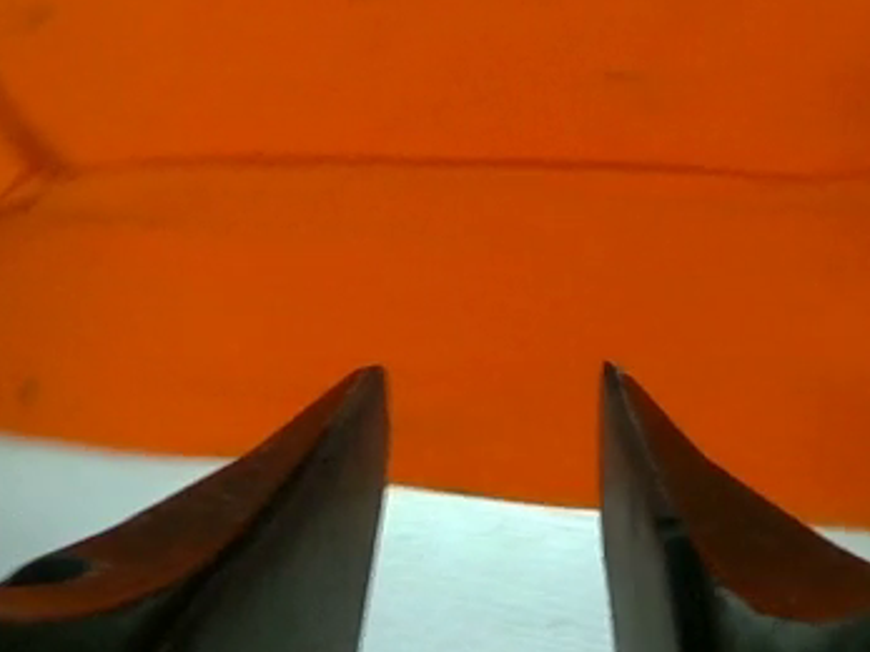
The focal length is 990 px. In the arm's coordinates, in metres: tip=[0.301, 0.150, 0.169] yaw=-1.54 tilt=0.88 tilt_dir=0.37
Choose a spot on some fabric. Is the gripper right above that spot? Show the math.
Fabric: pixel (199, 43)
Where the gripper would land: (710, 301)
Error right in the picture ≈ -0.185 m
Error up in the picture ≈ 0.088 m
Picture right, in the arm's axes = (cos(yaw), sin(yaw)) = (cos(-1.54), sin(-1.54)) = (0.031, -1.000)
Picture up, in the arm's axes = (-sin(yaw), cos(yaw)) = (1.000, 0.031)
Move = error right × picture right + error up × picture up = -0.185 × (0.031, -1.000) + 0.088 × (1.000, 0.031) = (0.082, 0.188) m
Target = tip + move = (0.301, 0.150) + (0.082, 0.188) = (0.383, 0.338) m
Distance to move = √(0.082² + 0.188²) = 0.205 m
Lined up (within 0.02 m)? 0.205 ≥ 0.02, so no
